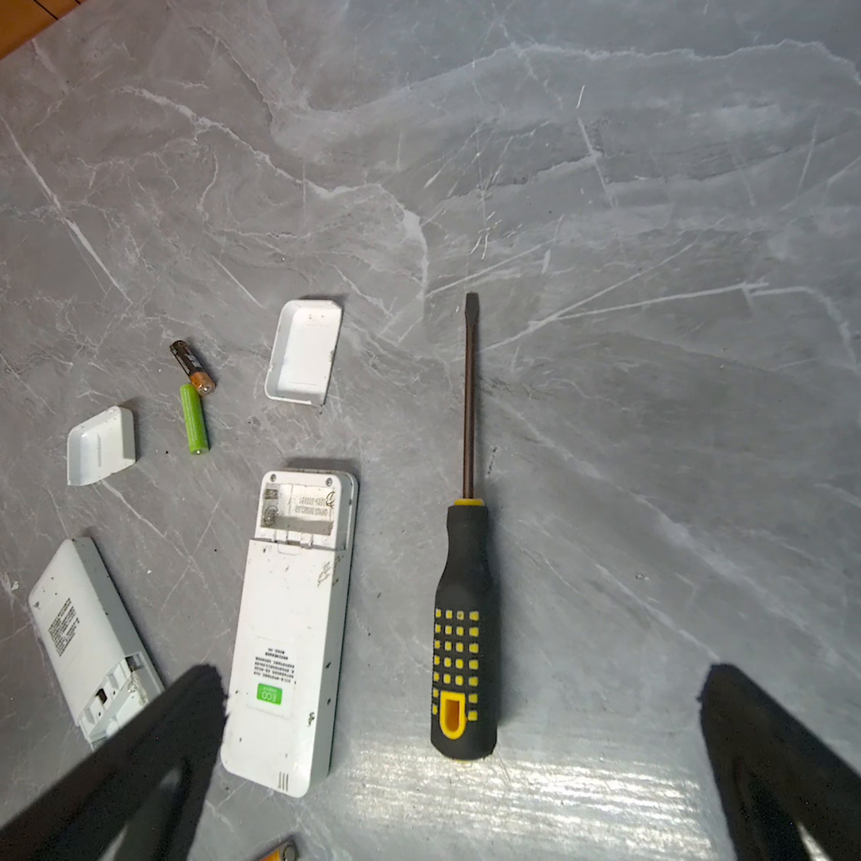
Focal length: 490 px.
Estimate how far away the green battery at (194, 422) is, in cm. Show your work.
True size ≈ 4.4 cm
Endpoints: (188, 383), (199, 454)
Size in pixels = sqrt((199 - 188)^2 + (454 - 383)^2) = 72 px
Depth = focal length * true size / size in pixels = 490 * 4.4 / 72 = 29.9 cm
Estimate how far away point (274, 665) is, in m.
0.237
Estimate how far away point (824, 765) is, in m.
0.067
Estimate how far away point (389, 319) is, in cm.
26.9
